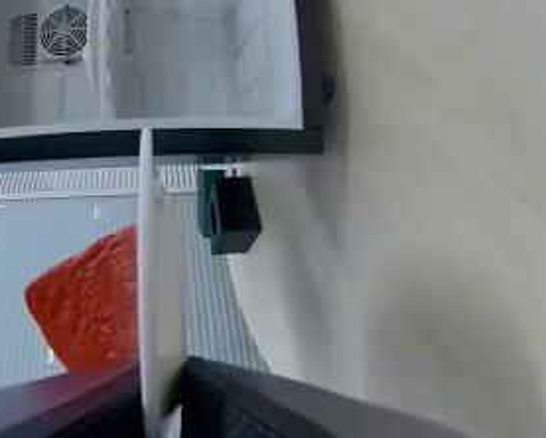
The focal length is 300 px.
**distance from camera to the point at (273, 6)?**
roughly 27.3 cm

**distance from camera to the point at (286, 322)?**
roughly 47.2 cm

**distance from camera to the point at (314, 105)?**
roughly 27.1 cm

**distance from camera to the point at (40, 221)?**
roughly 82.0 cm

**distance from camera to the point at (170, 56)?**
roughly 40.3 cm

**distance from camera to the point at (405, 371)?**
roughly 24.0 cm

